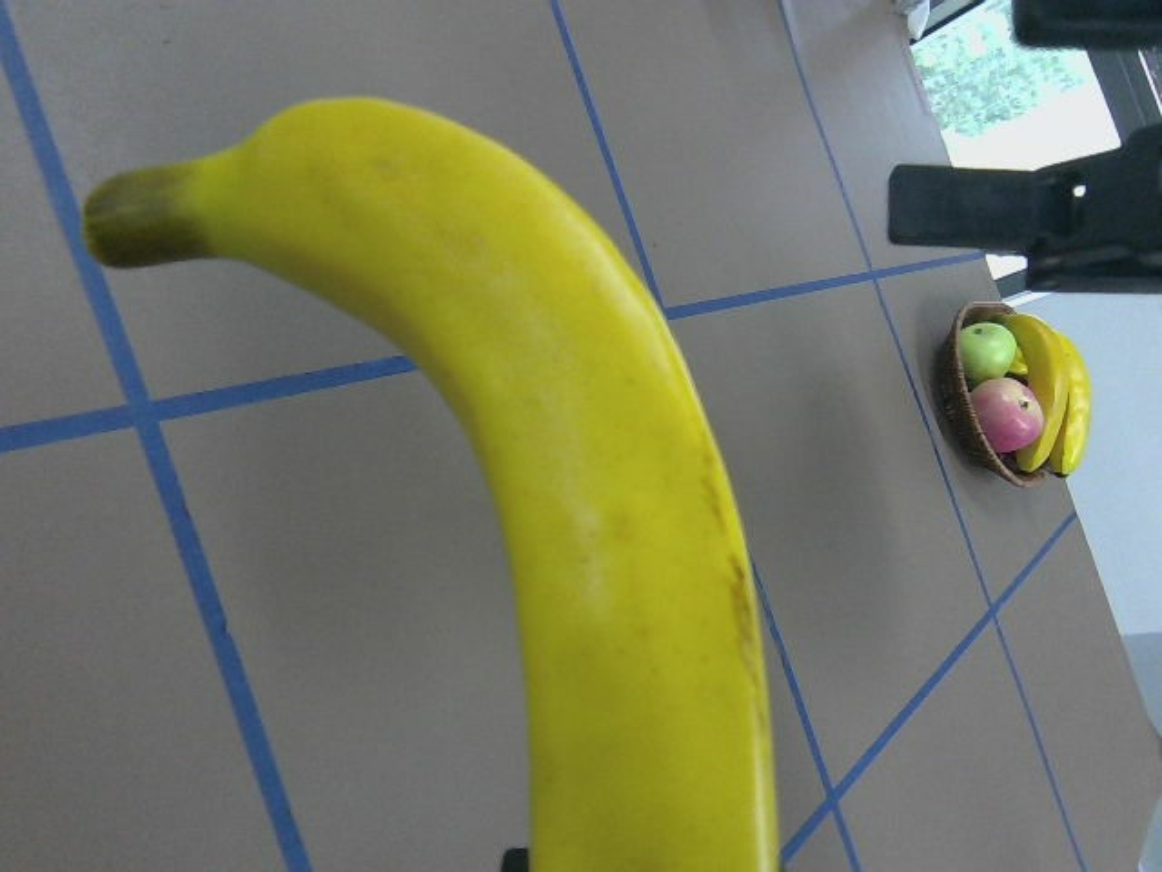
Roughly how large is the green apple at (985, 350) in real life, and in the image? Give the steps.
Actual size ≈ 6.6 cm
Edges: (960, 359), (1016, 341)
Apparent size = √((1016 − 960)² + (359 − 341)²) = 59 px
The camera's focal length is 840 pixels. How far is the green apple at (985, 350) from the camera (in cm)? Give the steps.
Distance from the camera = focal length × actual size ÷ apparent size = 840 × 6.6 ÷ 59 = 94.0 cm
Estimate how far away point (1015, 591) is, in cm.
100.2
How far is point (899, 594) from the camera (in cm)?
80.7
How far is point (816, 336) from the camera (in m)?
0.821
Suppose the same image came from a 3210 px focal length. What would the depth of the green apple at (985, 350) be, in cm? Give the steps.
Distance from the camera = focal length × actual size ÷ apparent size = 3210 × 6.6 ÷ 59 = 359.1 cm
